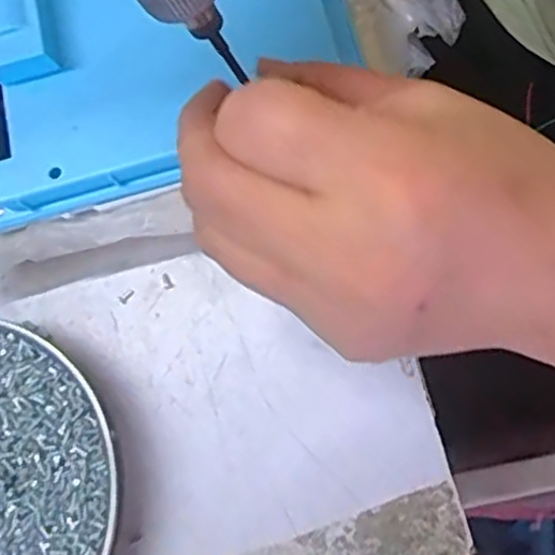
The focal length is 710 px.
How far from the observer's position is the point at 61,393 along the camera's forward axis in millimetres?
302

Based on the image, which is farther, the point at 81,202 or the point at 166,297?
the point at 166,297

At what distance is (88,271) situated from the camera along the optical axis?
0.323 metres

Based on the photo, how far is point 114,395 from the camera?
312 mm

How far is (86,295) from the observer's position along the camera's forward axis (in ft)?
1.052

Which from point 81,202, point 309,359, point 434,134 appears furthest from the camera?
point 309,359

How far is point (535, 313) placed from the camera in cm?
19.3

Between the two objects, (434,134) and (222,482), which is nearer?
(434,134)

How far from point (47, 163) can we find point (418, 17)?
171 millimetres

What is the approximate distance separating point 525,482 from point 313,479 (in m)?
0.297

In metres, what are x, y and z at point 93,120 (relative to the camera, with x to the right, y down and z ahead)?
(-0.070, -0.062, 0.273)

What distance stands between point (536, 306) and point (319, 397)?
0.439 ft

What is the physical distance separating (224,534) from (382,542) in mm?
61

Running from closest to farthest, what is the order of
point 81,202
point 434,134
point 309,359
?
point 434,134
point 81,202
point 309,359

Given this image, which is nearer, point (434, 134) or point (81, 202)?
point (434, 134)

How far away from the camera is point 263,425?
1.002 feet

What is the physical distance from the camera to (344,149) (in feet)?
0.533

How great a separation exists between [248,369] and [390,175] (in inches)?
6.58

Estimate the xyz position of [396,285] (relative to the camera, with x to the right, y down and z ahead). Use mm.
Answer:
(29, 1, 172)

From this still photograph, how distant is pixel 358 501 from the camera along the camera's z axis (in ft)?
0.968

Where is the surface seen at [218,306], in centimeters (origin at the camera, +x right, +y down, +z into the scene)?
(-2.4, 1.0, 31.5)

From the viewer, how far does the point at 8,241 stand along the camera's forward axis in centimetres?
29.1

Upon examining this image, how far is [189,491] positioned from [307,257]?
16.2 cm
